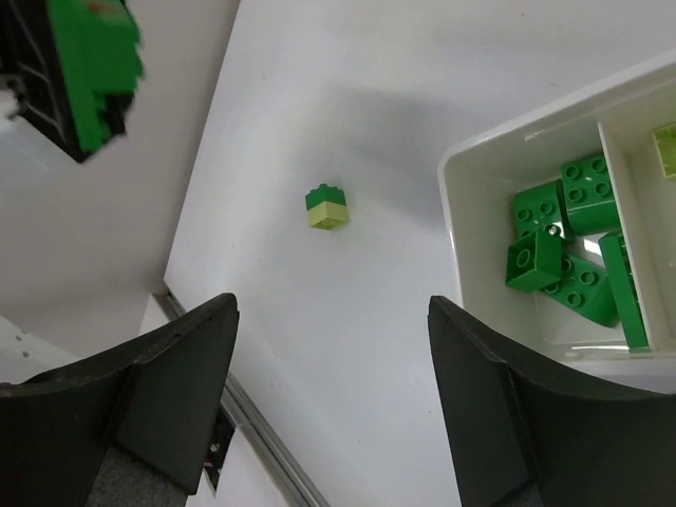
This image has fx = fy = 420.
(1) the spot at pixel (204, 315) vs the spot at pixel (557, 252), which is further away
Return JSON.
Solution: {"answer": "spot at pixel (557, 252)"}
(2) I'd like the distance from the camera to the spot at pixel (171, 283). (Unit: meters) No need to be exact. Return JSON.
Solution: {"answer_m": 0.79}
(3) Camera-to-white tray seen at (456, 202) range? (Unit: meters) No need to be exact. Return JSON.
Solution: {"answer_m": 0.27}
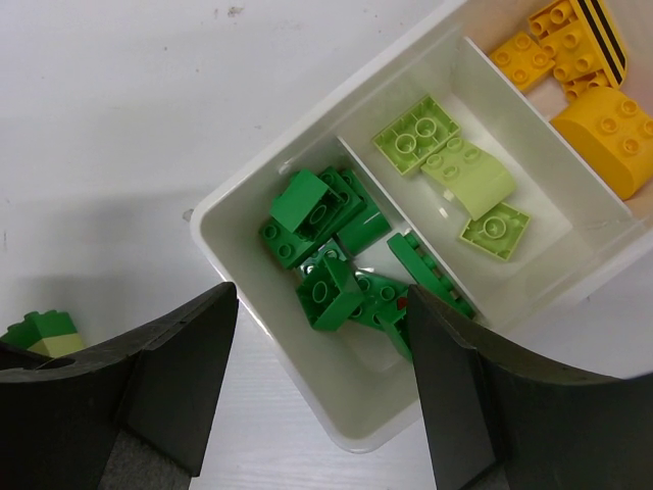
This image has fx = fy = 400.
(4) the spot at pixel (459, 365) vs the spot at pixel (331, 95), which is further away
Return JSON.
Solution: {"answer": "spot at pixel (331, 95)"}
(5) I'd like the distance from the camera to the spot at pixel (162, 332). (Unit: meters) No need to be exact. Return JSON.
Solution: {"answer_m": 0.10}
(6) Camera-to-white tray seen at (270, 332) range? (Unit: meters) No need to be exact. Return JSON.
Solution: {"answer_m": 0.19}
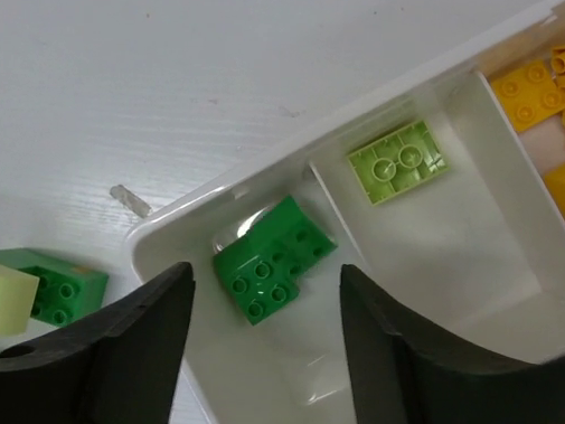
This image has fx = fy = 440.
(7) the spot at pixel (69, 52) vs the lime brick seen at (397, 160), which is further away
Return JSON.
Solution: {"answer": "spot at pixel (69, 52)"}
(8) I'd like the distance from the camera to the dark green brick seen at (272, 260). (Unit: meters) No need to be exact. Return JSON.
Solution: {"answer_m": 0.25}
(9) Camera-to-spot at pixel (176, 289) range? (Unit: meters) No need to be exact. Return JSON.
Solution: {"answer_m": 0.13}
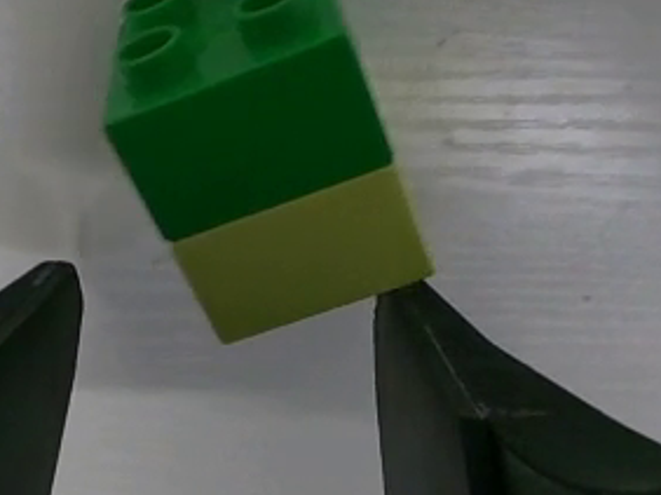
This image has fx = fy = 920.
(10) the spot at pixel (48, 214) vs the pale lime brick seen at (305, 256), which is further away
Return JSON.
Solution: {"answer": "spot at pixel (48, 214)"}
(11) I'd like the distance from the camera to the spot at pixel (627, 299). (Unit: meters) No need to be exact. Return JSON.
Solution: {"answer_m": 0.18}
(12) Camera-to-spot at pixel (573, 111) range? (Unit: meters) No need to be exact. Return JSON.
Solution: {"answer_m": 0.15}
